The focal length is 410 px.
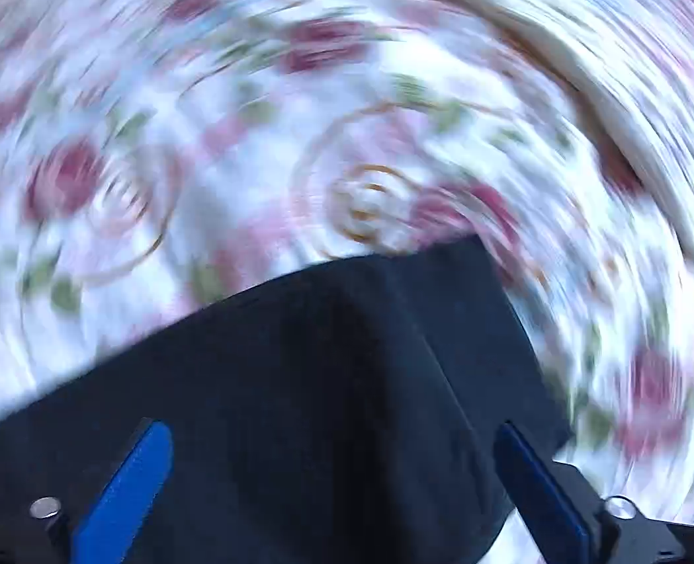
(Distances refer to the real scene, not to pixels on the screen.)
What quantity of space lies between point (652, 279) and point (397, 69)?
0.196 metres

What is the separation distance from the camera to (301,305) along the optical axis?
178 millimetres

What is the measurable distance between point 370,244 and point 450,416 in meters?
0.086

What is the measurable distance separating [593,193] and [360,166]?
0.137 m

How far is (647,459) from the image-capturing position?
16.7cm

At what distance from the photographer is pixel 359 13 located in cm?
23.7

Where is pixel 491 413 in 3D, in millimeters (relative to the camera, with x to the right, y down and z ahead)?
(63, 56, 162)

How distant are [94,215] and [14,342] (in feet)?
0.280

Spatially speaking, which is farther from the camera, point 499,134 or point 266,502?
point 499,134

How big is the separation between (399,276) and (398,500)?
9.7 centimetres

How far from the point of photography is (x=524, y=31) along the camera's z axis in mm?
233

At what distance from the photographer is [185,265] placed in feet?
0.607

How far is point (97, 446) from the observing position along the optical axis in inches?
6.12

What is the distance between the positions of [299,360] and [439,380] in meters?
0.060

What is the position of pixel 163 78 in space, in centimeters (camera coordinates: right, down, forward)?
(-11.2, -12.9, 21.3)

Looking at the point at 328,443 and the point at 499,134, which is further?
the point at 499,134

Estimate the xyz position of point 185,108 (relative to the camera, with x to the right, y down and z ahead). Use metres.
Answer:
(-0.091, -0.101, 0.207)

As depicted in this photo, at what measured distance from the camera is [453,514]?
0.144 m

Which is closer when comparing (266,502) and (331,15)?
(266,502)

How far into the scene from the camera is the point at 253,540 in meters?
0.147

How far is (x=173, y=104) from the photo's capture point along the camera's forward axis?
20.8 cm
